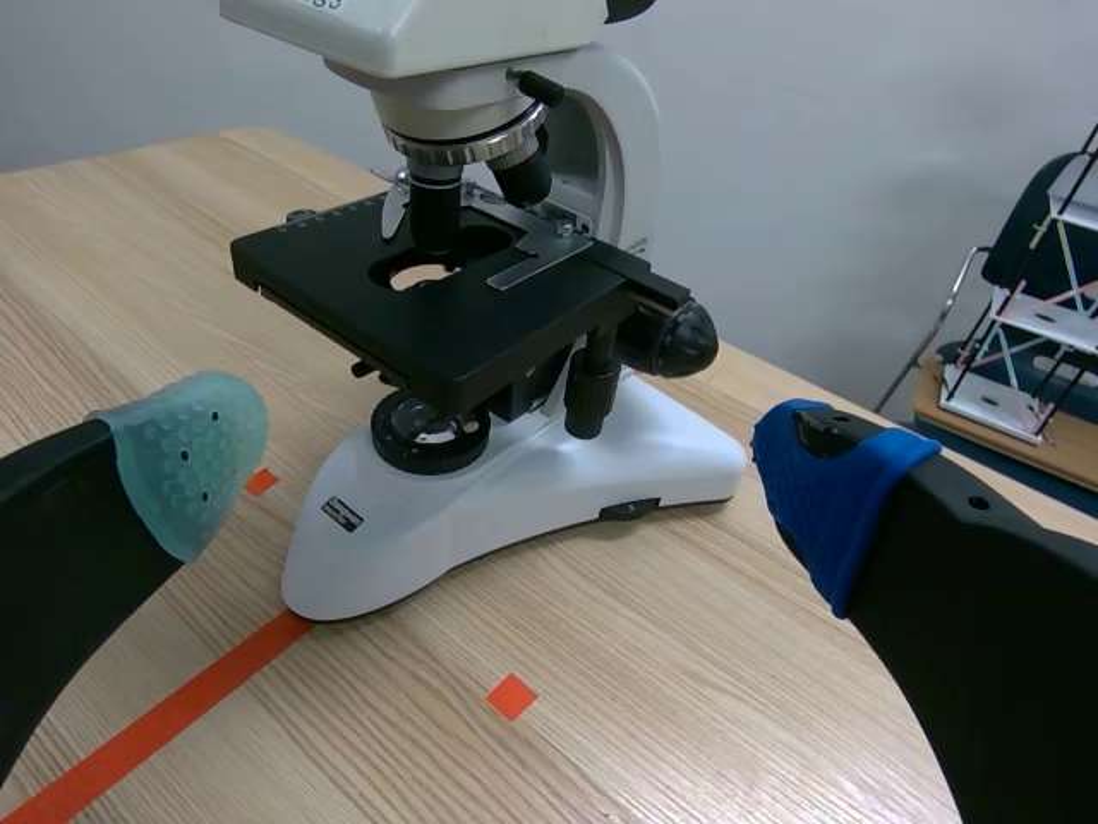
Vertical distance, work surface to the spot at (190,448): 0.267 m
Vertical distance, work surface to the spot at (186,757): 0.000 m
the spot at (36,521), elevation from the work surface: 0.275 m
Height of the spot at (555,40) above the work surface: 0.284 m
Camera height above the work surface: 0.340 m
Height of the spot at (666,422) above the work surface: 0.057 m
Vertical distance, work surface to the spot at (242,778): 0.000 m
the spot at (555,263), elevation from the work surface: 0.190 m
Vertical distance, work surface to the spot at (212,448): 0.264 m
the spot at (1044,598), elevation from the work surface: 0.290 m
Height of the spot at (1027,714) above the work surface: 0.278 m
